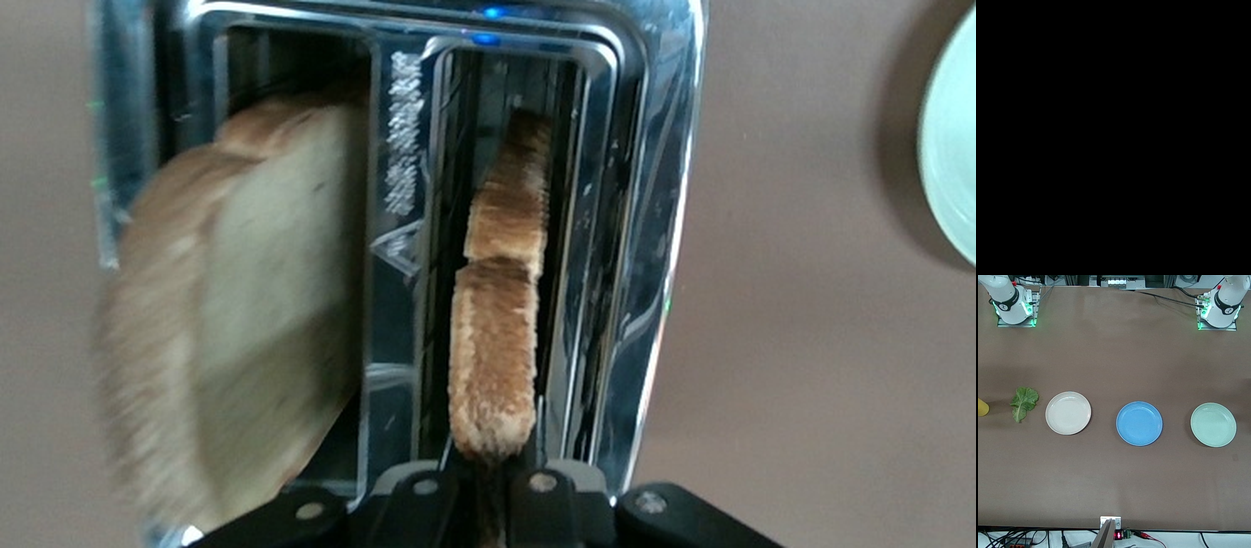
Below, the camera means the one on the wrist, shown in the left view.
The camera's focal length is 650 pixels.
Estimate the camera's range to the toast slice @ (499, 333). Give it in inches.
Somewhere near 5.1 in.

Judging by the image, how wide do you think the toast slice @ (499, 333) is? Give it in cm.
1.7 cm, roughly.

